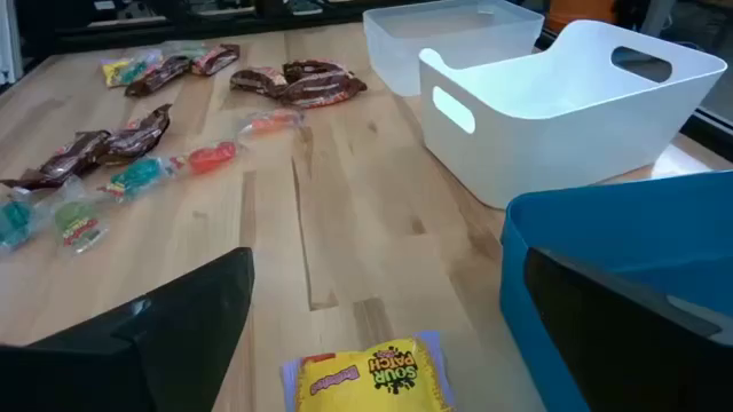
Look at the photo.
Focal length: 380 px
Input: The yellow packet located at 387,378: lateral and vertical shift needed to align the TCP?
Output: 0.0 cm left / 8.3 cm down
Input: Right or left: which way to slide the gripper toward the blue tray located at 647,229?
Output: Right
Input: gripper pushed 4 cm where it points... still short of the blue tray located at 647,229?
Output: Yes
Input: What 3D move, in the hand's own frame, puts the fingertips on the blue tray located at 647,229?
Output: 15.3 cm right / 3.3 cm down / 10.0 cm forward
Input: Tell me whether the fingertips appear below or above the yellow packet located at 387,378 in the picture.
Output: Above
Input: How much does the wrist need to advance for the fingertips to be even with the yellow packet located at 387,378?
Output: 4.0 cm
